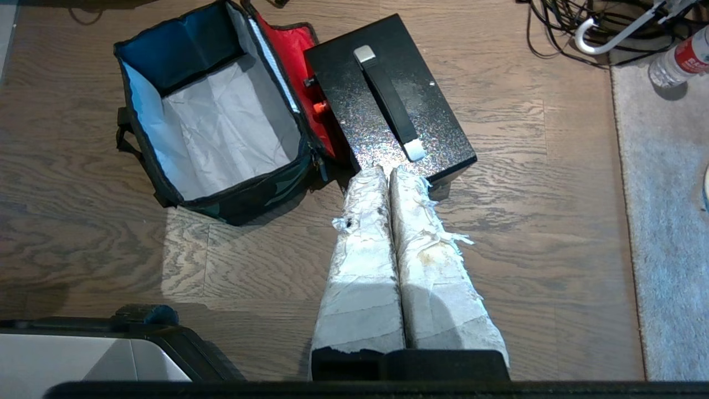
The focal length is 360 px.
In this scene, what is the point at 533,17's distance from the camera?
0.718m

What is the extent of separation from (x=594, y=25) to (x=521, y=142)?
0.258 meters

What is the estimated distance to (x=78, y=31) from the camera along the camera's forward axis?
2.368 feet

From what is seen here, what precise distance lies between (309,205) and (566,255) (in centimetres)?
47.3

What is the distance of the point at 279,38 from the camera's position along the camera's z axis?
64.9 centimetres

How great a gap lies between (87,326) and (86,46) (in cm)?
59.3

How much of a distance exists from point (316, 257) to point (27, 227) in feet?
1.744

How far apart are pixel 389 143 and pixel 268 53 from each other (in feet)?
0.752

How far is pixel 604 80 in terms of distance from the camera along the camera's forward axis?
695 mm

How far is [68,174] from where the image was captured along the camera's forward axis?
67.3 cm

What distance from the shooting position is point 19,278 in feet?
2.106

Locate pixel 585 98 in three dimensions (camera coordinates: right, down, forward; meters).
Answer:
(0.452, -0.202, 0.688)

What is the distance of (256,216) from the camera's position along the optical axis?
650 mm

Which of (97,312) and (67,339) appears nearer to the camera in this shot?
(67,339)

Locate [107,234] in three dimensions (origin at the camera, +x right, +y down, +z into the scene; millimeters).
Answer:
(-448, 56, 653)

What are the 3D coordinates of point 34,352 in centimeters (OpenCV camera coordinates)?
(-34.4, 16.1, 38.9)

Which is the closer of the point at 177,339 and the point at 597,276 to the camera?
the point at 177,339

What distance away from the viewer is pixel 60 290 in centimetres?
63.7

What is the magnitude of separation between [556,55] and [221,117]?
0.668m

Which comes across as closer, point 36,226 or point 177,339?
point 177,339

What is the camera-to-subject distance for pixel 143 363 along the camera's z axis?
381 mm
